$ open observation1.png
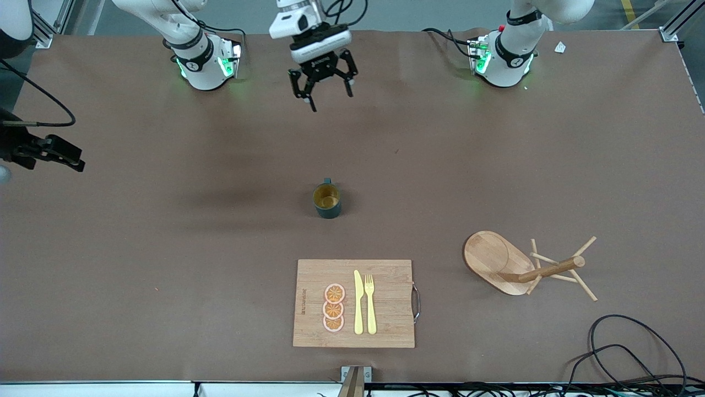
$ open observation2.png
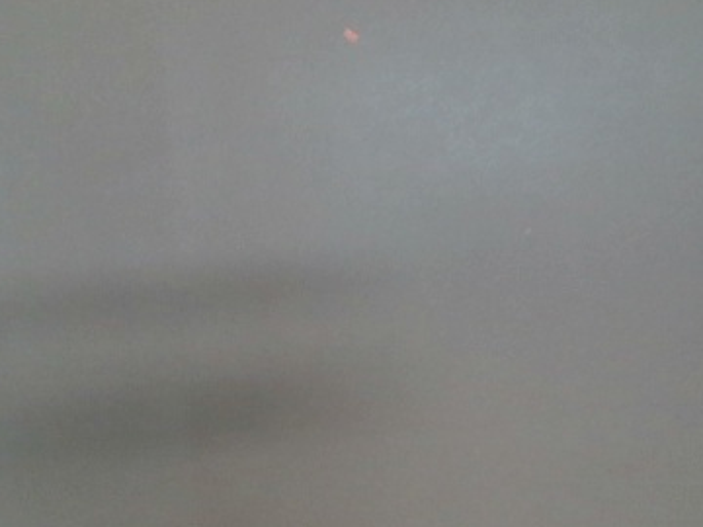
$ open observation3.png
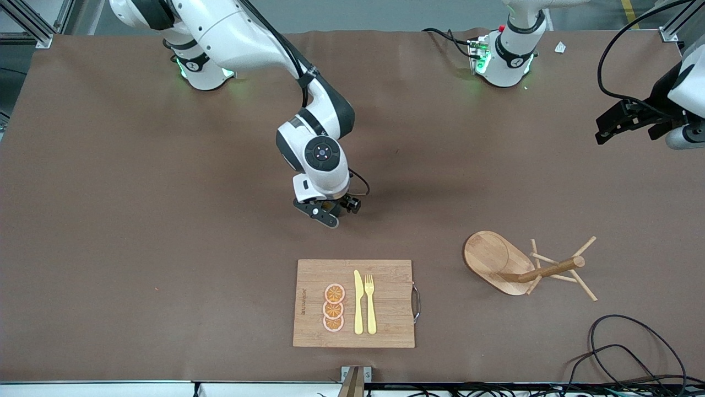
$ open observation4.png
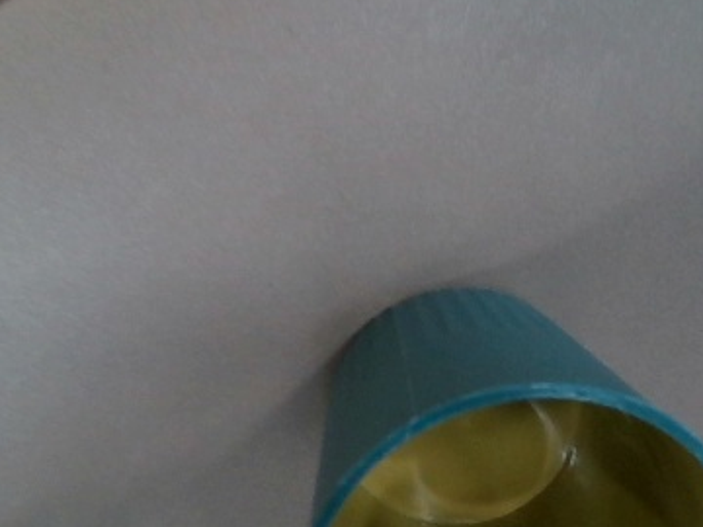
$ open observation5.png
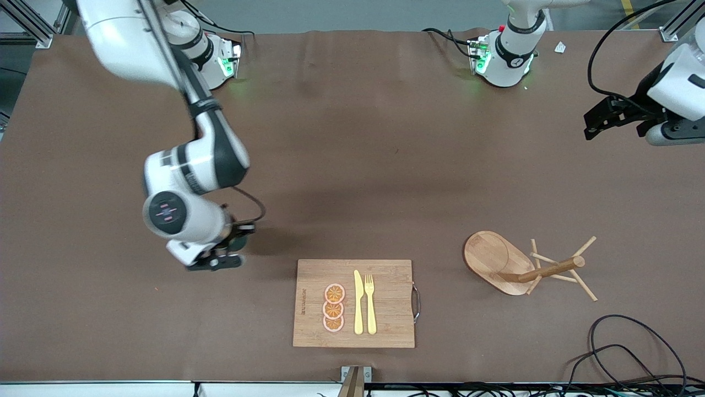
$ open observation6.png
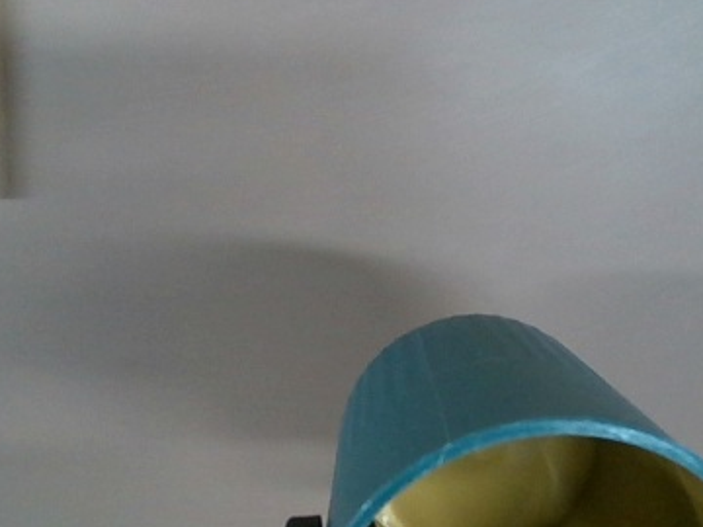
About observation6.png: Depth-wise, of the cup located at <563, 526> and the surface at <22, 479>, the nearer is the cup located at <563, 526>.
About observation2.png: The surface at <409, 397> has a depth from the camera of 22.6 inches.
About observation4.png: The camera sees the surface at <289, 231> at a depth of 8.3 inches.
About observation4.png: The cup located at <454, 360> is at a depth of 5.8 inches.
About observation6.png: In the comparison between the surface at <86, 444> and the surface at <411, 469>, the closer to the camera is the surface at <411, 469>.
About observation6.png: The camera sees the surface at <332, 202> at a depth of 11.0 inches.
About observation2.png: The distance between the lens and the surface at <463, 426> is 22.7 inches.
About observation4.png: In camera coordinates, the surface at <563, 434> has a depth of 8.4 inches.
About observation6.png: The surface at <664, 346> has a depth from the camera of 11.3 inches.
